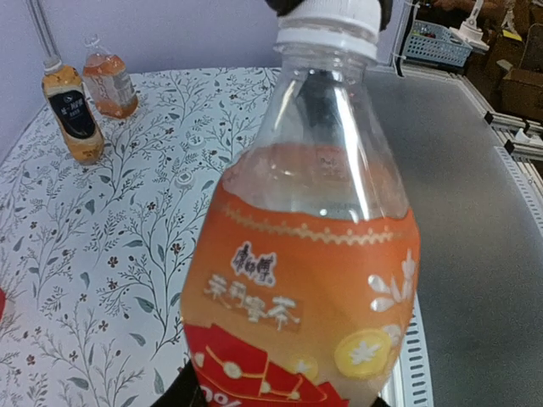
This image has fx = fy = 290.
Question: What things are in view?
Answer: Three bottles, a floral-patterned surface, a grey panel, a blue basket

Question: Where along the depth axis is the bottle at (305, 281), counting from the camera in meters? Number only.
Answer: 0.05

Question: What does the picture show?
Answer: A close-up of a clear plastic drink bottle with an orange label and white cap, with two more bottles on a floral-patterned surface behind it.

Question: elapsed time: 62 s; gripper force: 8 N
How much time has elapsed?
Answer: 62 seconds have elapsed.

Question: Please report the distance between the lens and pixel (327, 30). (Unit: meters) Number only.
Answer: 0.06

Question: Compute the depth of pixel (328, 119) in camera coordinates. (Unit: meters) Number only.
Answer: 0.07

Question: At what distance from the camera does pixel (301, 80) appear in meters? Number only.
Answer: 0.07

